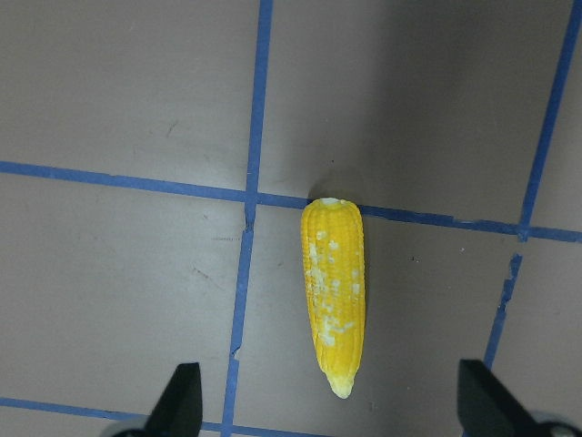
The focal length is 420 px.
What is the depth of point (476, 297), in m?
0.381
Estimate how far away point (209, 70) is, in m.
0.331
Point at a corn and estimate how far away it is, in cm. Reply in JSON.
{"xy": [332, 232], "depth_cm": 31.8}
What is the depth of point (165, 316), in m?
0.385
